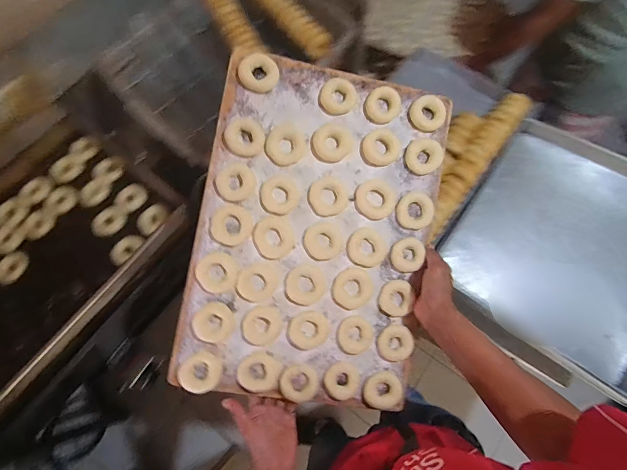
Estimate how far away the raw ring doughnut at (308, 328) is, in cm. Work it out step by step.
Opposite edges: (287, 330), (329, 330)
Real span ≈ 7.6 cm
Span in the image = 329 - 287 = 42 px
Focal length ≈ 330 px
Distance from the camera = focal length · real span / span in the image = 330 · 7.6 / 42 = 59.7 cm
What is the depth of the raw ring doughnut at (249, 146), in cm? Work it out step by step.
Opposite edges: (222, 137), (265, 137)
Real span ≈ 7.6 cm
Span in the image = 265 - 222 = 43 px
Distance from the camera = focal length · real span / span in the image = 330 · 7.6 / 43 = 58.3 cm
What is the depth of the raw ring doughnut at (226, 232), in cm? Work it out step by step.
Opposite edges: (209, 225), (253, 225)
Real span ≈ 7.8 cm
Span in the image = 253 - 209 = 44 px
Distance from the camera = focal length · real span / span in the image = 330 · 7.8 / 44 = 58.5 cm
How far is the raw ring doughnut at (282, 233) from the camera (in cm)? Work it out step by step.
Opposite edges: (273, 216), (273, 259)
Real span ≈ 7.8 cm
Span in the image = 259 - 216 = 43 px
Distance from the camera = focal length · real span / span in the image = 330 · 7.8 / 43 = 59.9 cm
